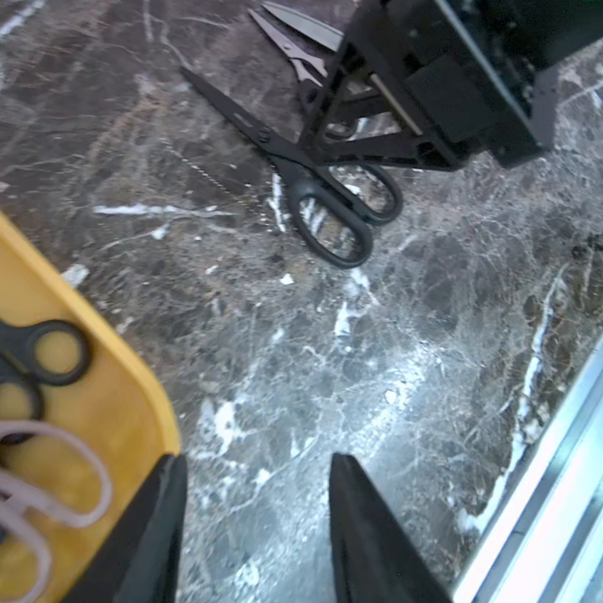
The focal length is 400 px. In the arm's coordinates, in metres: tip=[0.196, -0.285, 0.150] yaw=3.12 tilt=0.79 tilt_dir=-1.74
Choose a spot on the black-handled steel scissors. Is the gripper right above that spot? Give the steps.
Black-handled steel scissors: pixel (311, 182)
Where the gripper would land: (222, 422)
Gap right in the image: about 0.053 m
Gap up in the image: about 0.137 m
Image right, in the arm's axes = (cos(yaw), sin(yaw)) = (cos(3.12), sin(3.12)) = (-1.000, 0.022)
Image up, in the arm's axes = (-sin(yaw), cos(yaw)) = (-0.022, -1.000)
Move = gap right * image right + gap up * image up = 0.053 * (-1.000, 0.022) + 0.137 * (-0.022, -1.000) = (-0.056, -0.136) m
Goal = tip + move = (0.196, -0.285) + (-0.056, -0.136) = (0.140, -0.421) m
Distance to move = sqrt((-0.056)^2 + (-0.136)^2) = 0.147 m
Lined up (within 0.02 m)? 0.147 >= 0.02, so no
